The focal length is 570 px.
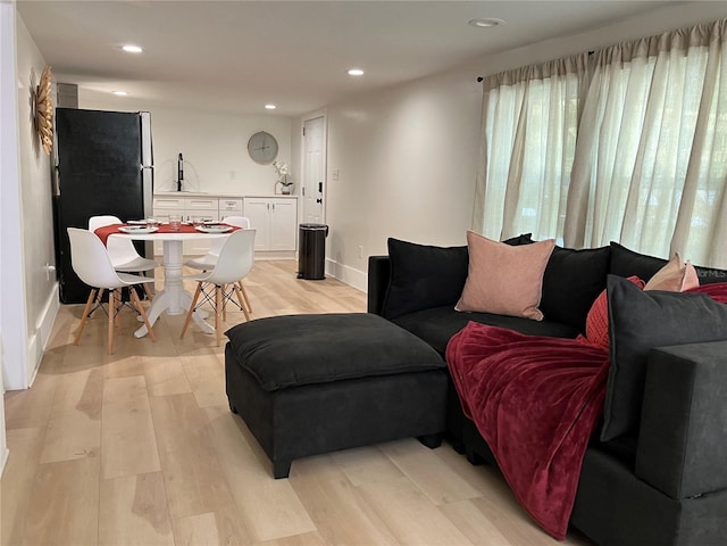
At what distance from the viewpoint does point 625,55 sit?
3.19 metres

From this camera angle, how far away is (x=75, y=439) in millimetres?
2541

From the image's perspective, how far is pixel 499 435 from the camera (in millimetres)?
2078

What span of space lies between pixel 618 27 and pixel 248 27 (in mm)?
2207

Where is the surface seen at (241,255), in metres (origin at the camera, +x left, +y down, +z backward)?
(0.86, -0.12, -4.02)

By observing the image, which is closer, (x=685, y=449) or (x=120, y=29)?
(x=685, y=449)

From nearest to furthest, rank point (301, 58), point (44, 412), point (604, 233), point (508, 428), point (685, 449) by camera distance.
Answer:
point (685, 449) → point (508, 428) → point (44, 412) → point (604, 233) → point (301, 58)

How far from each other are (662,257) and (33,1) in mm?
3701

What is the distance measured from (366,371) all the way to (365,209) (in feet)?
13.8

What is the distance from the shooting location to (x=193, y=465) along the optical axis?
2346 millimetres

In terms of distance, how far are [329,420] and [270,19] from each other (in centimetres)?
239

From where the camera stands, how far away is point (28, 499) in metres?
2.05

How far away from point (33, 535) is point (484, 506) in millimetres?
1526

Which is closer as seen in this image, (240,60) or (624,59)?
(624,59)

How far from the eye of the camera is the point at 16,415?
2766 mm

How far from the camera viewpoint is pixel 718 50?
2723 millimetres

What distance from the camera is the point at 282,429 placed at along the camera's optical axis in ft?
7.17

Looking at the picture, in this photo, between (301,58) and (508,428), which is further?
(301,58)

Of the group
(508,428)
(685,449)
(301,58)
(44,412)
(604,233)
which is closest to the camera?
(685,449)

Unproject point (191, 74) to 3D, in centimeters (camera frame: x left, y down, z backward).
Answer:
(159, -183, -528)

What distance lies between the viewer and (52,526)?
1900 mm

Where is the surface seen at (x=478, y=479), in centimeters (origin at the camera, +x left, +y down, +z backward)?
(-46, 82, -229)

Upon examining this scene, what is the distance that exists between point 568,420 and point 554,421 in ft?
0.20
